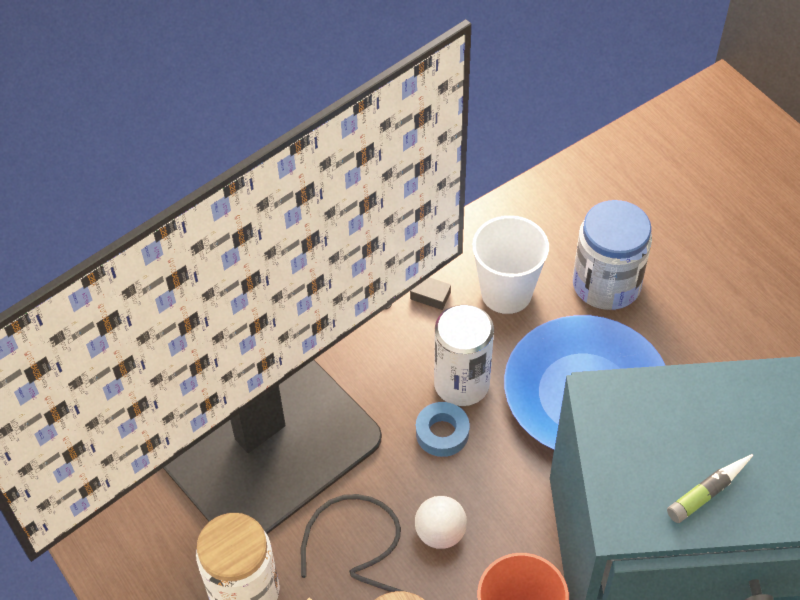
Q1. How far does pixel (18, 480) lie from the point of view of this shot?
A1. The estimated depth of pixel (18, 480) from the camera is 1.24 m.

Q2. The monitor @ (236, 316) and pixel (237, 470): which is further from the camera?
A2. In terms of distance to the camera, between the monitor @ (236, 316) and pixel (237, 470) the larger belongs to pixel (237, 470).

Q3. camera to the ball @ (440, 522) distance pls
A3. The ball @ (440, 522) lies at roughly 1.44 m from the camera.

